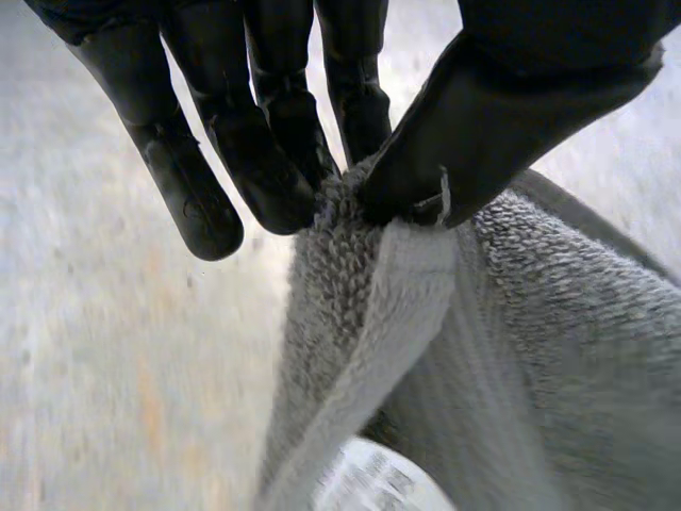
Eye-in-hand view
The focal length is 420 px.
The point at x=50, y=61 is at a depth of 72.9 cm.
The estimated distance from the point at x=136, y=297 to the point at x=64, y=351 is 9.6 cm.
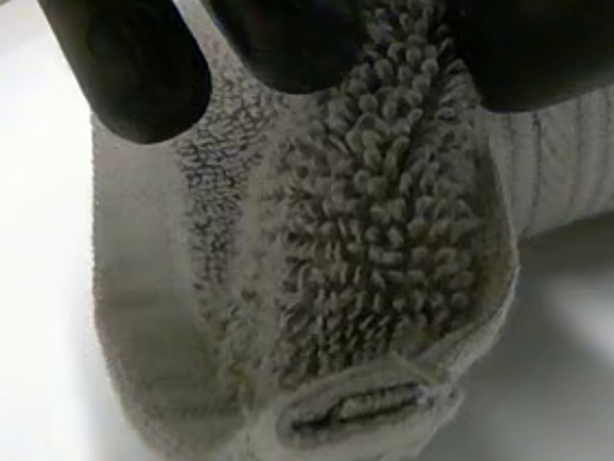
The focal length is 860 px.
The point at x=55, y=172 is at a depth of 33.1 cm.
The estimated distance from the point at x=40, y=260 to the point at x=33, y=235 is 1.8 cm.
